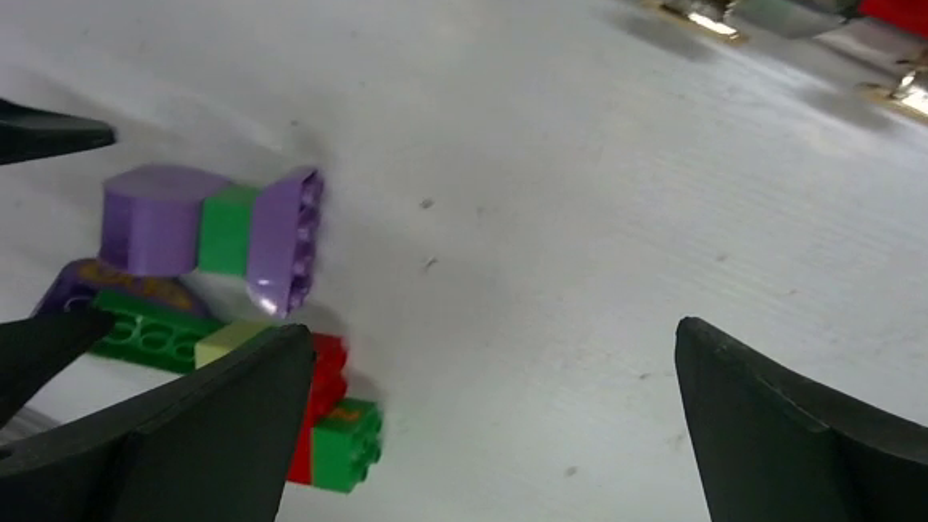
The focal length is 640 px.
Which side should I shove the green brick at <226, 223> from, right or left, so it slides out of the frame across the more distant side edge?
left
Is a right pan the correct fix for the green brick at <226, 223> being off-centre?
no
